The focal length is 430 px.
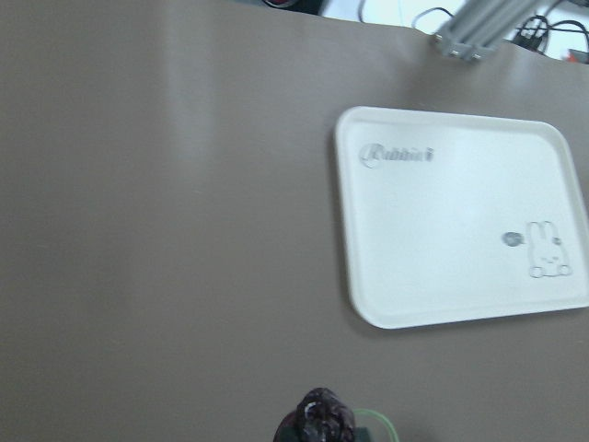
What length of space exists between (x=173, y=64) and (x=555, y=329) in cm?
46.3

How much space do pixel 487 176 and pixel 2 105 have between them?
1.526 feet

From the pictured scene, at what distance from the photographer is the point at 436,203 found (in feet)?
1.45

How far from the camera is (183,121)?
1.239ft

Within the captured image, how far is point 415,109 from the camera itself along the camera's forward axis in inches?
18.44

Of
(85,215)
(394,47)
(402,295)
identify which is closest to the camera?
(85,215)

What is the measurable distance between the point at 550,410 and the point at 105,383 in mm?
406

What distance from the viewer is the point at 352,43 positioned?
46.6cm

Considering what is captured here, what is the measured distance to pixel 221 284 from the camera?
34.8 cm

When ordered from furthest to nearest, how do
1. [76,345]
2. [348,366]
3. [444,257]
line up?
[444,257]
[348,366]
[76,345]

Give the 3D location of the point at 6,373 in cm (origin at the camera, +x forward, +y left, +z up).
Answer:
(28.5, 19.3, -10.1)

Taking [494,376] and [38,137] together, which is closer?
[38,137]

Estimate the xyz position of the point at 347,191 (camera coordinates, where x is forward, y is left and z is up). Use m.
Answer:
(0.408, -0.050, 0.030)

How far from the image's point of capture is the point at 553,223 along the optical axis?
1.594 feet

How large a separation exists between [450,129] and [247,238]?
267 mm

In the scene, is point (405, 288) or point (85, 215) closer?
point (85, 215)

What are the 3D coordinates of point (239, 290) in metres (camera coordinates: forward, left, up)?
(0.351, 0.045, -0.055)

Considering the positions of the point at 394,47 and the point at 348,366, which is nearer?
the point at 348,366

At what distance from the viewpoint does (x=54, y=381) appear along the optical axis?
293mm

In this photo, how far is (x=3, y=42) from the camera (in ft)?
1.14

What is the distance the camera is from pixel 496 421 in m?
0.39

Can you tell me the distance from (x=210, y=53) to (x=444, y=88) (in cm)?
26.7

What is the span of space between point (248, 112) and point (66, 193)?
0.561 feet
